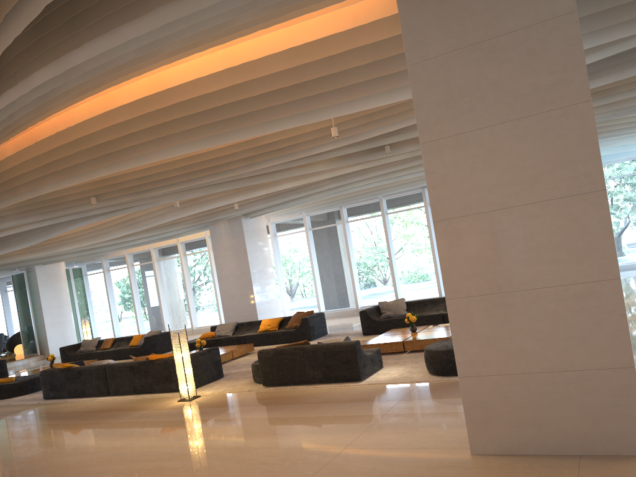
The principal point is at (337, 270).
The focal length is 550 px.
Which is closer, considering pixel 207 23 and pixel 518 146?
pixel 518 146

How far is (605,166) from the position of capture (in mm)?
17803

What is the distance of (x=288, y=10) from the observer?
4668 mm

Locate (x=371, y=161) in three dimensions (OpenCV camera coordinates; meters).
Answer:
(0.68, -2.17, 10.93)

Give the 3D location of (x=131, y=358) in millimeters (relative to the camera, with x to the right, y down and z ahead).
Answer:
(-5801, 2492, 15532)

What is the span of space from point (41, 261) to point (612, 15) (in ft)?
63.8

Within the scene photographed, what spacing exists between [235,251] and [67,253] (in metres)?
6.97

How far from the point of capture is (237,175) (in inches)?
391

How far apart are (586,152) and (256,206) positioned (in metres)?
11.4

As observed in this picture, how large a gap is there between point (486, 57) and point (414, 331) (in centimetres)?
659

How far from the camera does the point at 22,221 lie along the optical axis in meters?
10.7

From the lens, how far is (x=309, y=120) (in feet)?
23.0

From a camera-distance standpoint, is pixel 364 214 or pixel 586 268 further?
pixel 364 214

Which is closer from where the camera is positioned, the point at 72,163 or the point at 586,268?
the point at 586,268

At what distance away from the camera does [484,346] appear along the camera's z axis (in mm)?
4265

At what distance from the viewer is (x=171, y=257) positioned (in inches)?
828

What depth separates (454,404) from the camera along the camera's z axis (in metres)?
5.85

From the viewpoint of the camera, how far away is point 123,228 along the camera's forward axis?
1527cm

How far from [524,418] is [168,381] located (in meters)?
6.62

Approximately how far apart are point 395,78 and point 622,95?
14.3ft

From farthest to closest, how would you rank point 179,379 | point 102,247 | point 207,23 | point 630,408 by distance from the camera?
point 102,247 > point 179,379 > point 207,23 > point 630,408

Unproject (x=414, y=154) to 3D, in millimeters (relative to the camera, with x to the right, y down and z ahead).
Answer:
(1492, -2221, 10606)

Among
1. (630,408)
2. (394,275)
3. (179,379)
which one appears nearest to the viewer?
(630,408)
